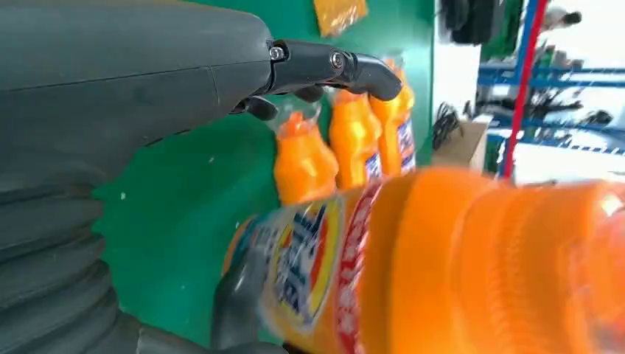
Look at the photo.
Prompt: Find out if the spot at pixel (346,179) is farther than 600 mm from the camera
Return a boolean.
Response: false

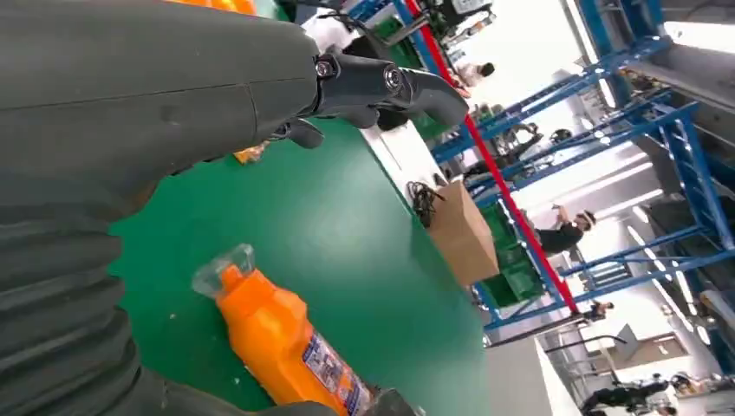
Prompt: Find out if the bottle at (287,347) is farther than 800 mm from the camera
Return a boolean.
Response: false

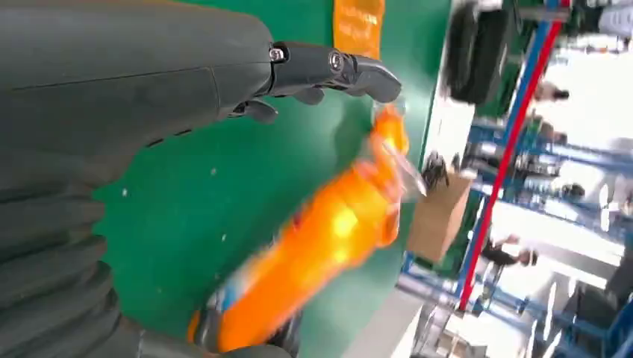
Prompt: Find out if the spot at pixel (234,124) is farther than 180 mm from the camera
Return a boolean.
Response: true

